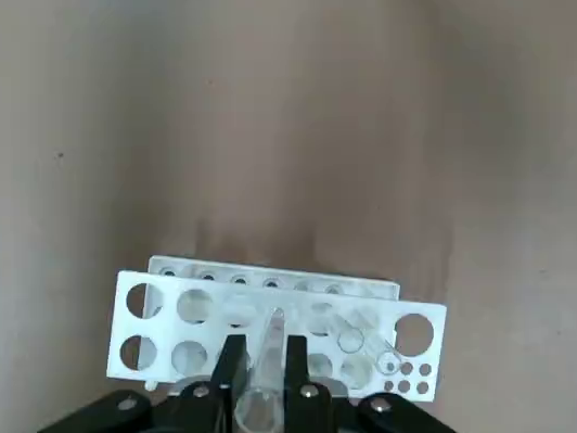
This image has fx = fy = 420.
Prompt: How far from the camera would you say the spot at (390, 356) is?
Response: 0.281 m

Prompt: Say whether the rack seen at (159, 326) sits closer to the lens than the spot at (567, 370) does. True or false?
Response: true

Prompt: Along the viewing direction, how far away is the spot at (304, 153)?
Response: 0.368 m

Prompt: Depth of the spot at (463, 194) minus depth of the spot at (177, 407)?
Response: 0.281 m

Prompt: i need the depth for the spot at (343, 241)
Response: 0.373 m

Prompt: Need depth of the spot at (143, 289) from the camera.
Response: 0.337 m

